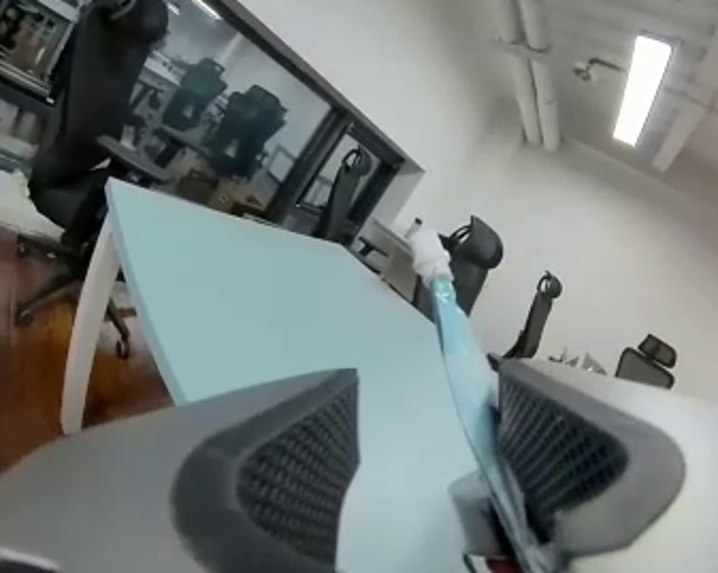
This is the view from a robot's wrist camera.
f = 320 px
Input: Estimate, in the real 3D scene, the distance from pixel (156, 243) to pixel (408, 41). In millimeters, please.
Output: 2093 mm
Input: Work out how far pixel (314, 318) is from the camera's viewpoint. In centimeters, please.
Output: 60.6 cm
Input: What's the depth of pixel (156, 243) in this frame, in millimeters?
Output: 488 mm
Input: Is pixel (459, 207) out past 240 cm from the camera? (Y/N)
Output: Y
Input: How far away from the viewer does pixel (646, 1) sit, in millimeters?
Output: 899 mm
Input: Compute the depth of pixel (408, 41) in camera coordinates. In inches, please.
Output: 67.9 in
